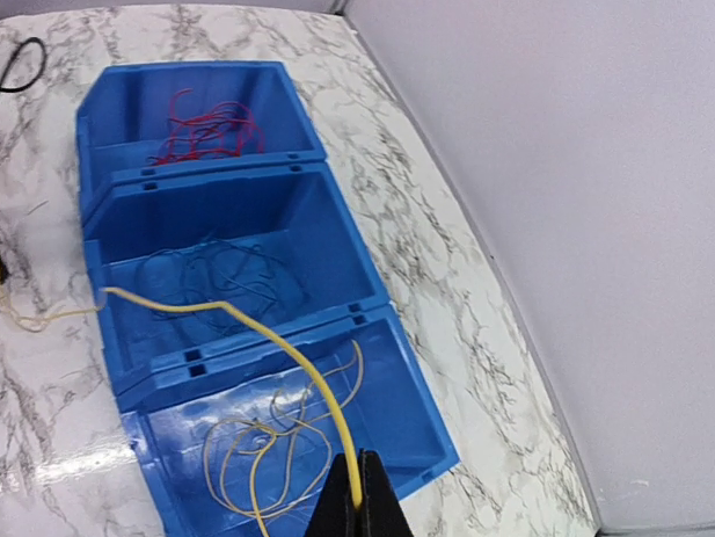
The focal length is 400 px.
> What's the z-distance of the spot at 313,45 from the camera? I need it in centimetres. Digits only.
65.7
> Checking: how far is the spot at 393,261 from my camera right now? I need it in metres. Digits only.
0.514
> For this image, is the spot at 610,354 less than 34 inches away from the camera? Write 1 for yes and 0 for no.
1
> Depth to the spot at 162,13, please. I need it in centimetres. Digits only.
53.5
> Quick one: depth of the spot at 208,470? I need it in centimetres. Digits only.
31.1
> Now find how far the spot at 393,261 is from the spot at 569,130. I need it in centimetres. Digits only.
30.4
